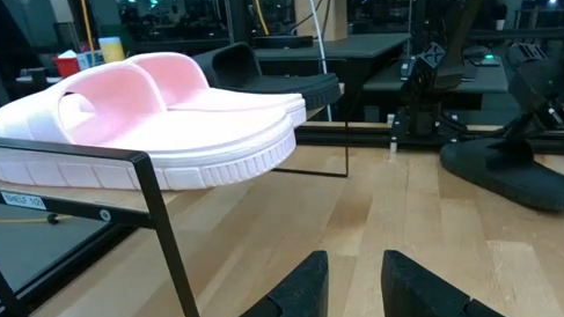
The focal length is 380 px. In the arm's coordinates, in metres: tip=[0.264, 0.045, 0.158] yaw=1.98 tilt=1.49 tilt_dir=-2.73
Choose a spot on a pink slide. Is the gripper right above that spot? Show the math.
Pink slide: pixel (213, 148)
Where the gripper would land: below the picture
Offset right in the picture ≈ -0.073 m
Offset up in the picture ≈ 0.119 m
Picture right, in the arm's axes = (cos(yaw), sin(yaw)) = (cos(1.98), sin(1.98)) = (-0.398, 0.917)
Picture up, in the arm's axes = (-sin(yaw), cos(yaw)) = (-0.917, -0.398)
Move = offset right * picture right + offset up * picture up = -0.073 * (-0.398, 0.917) + 0.119 * (-0.917, -0.398) = (-0.080, -0.114) m
Goal = tip + move = (0.264, 0.045) + (-0.080, -0.114) = (0.184, -0.069) m
Distance to move = sqrt((-0.080)^2 + (-0.114)^2) = 0.139 m
Lined up (within 0.02 m)? 0.139 >= 0.02, so no
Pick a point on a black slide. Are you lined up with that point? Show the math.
Black slide: pixel (231, 67)
Where the gripper would land: below the picture
Offset right in the picture ≈ -0.113 m
Offset up in the picture ≈ 0.356 m
Picture right, in the arm's axes = (cos(yaw), sin(yaw)) = (cos(1.98), sin(1.98)) = (-0.398, 0.917)
Picture up, in the arm's axes = (-sin(yaw), cos(yaw)) = (-0.917, -0.398)
Move = offset right * picture right + offset up * picture up = -0.113 * (-0.398, 0.917) + 0.356 * (-0.917, -0.398) = (-0.281, -0.245) m
Goal = tip + move = (0.264, 0.045) + (-0.281, -0.245) = (-0.017, -0.200) m
Distance to move = sqrt((-0.281)^2 + (-0.245)^2) = 0.373 m
Lined up (within 0.02 m)? 0.373 >= 0.02, so no
